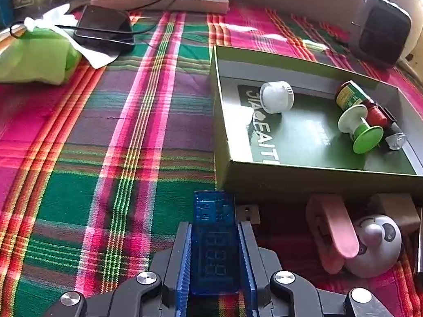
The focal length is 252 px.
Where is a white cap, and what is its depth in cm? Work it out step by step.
Position in the image: (276, 95)
Opposite edges: (274, 81), (278, 113)
Span in pixels = √((278 - 274)² + (113 - 81)²) = 32 px
Physical span ≈ 2.7 cm
Distance from the camera = focal length · physical span / span in pixels = 252 · 2.7 / 32 = 21.3 cm
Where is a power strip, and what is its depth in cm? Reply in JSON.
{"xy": [159, 1], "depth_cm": 36.0}
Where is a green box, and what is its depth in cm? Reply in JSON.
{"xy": [294, 172], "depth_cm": 13.1}
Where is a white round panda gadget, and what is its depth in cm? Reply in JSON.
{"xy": [375, 246], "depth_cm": 12.0}
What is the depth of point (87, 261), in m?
0.116
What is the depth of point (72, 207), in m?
0.134
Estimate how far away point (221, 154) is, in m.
0.150
